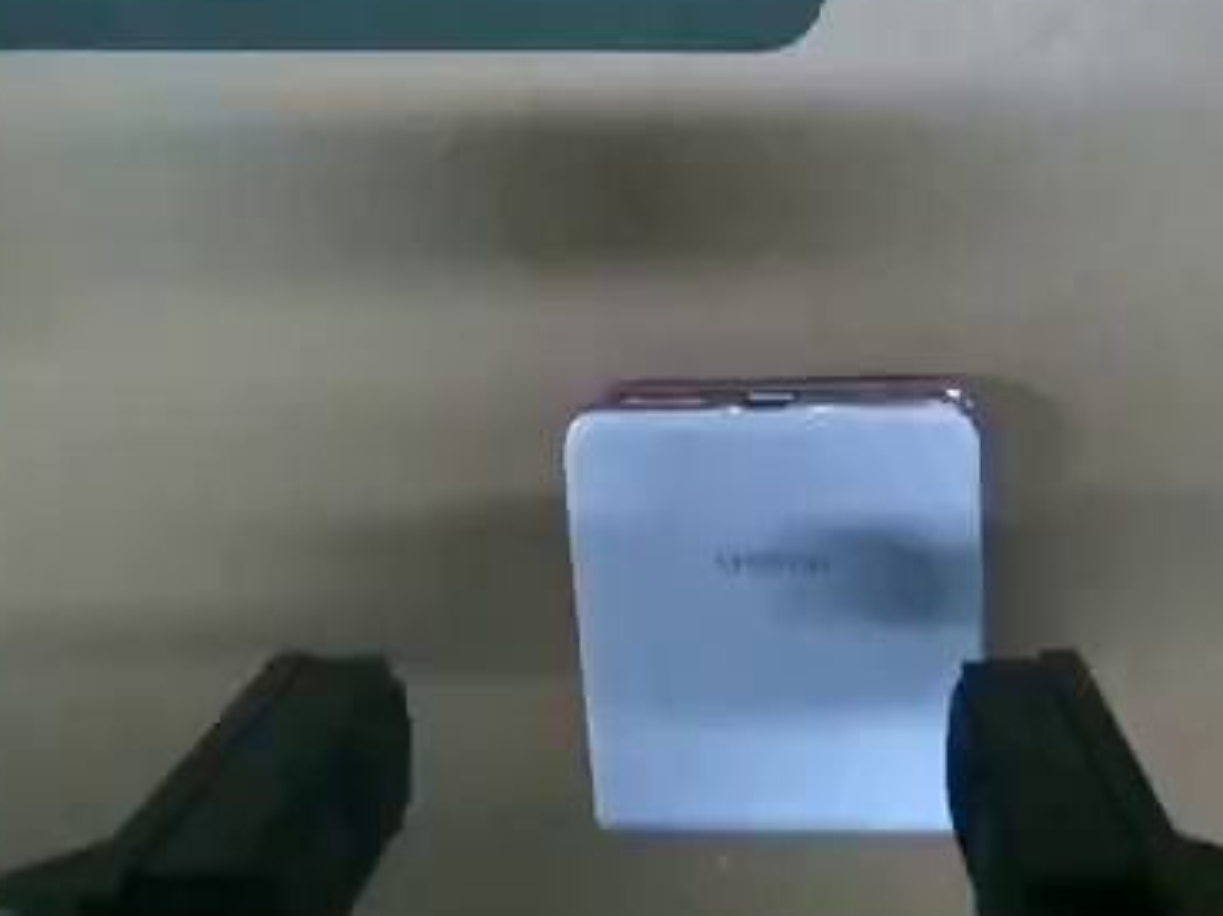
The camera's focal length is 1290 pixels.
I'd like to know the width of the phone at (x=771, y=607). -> 0.07 m.
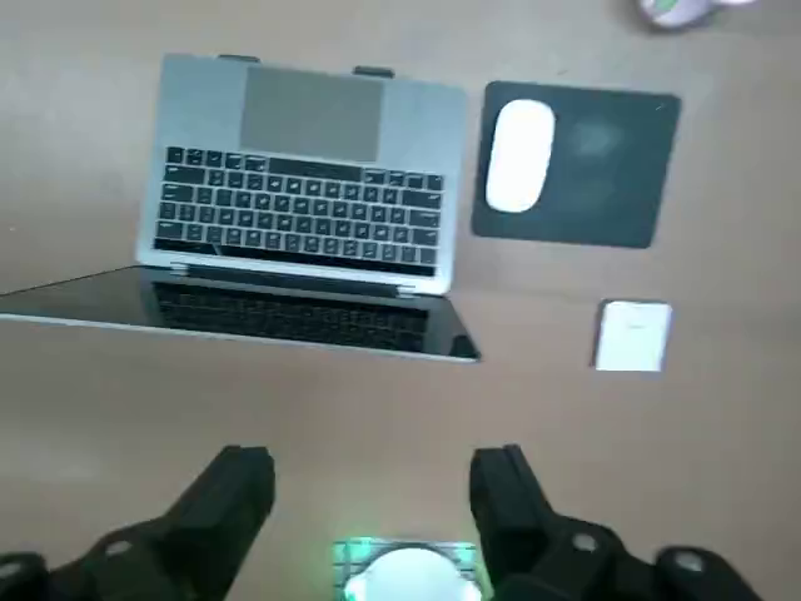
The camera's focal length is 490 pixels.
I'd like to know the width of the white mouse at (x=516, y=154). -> 0.06 m.
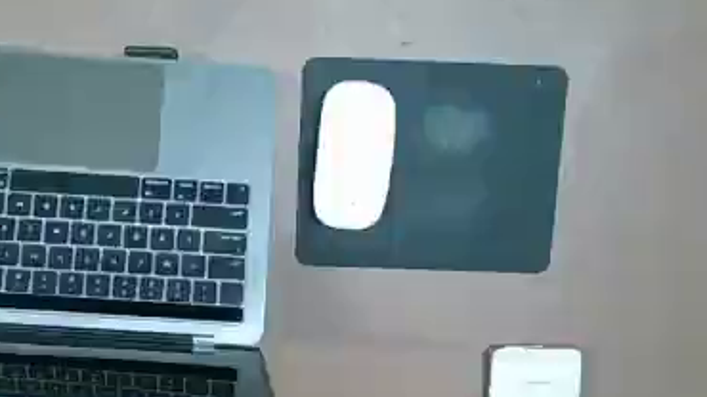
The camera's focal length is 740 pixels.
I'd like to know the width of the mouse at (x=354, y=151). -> 0.06 m.
